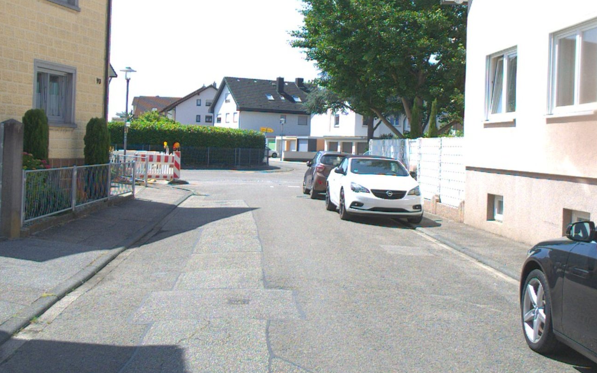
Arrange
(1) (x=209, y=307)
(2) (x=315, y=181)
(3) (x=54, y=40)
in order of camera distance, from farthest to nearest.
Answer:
(2) (x=315, y=181)
(3) (x=54, y=40)
(1) (x=209, y=307)

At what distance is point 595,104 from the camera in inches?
443

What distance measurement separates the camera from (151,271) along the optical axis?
9.56m

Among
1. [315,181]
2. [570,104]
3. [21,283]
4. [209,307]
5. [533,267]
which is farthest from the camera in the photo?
[315,181]

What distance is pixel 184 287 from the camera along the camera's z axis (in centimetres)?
823

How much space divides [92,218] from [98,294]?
708 centimetres

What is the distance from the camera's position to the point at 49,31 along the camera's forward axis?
17.7 m

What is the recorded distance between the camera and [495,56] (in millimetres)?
15643

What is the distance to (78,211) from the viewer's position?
14472 millimetres

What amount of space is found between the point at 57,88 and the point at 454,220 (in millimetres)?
10417

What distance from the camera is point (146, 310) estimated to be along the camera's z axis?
7.00 meters

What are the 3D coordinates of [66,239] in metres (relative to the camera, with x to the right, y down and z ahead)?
(-3.60, 0.79, 11.55)

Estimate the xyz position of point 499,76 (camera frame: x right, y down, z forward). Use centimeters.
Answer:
(420, -220, 1571)

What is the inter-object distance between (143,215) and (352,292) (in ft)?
29.6

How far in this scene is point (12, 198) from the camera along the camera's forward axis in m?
11.1

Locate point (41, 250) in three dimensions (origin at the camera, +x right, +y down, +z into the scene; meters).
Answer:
(-3.51, 0.84, 10.18)

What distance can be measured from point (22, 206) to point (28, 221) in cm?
146

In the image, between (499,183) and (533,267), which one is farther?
(499,183)

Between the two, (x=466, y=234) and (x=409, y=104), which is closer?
(x=466, y=234)

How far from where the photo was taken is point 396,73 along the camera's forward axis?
2647 cm

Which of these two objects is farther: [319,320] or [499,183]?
[499,183]

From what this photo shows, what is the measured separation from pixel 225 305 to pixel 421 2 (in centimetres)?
2034

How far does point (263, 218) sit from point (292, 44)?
14.3m
